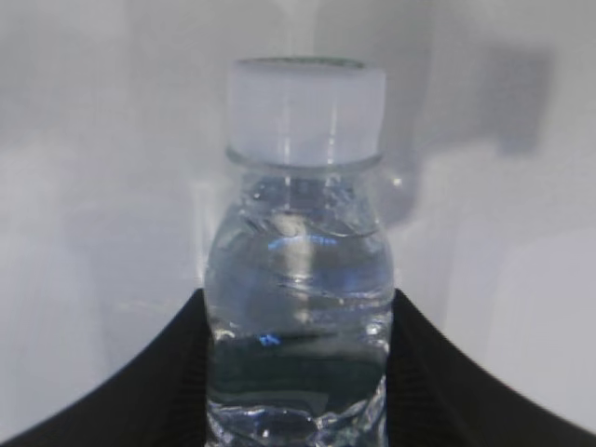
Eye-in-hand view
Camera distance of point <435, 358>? Approx. 8 cm
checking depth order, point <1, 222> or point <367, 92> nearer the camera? Point <367, 92>
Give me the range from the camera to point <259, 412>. Approx. 9 cm
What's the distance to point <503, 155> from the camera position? Approx. 13 cm
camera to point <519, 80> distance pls Approx. 12 cm
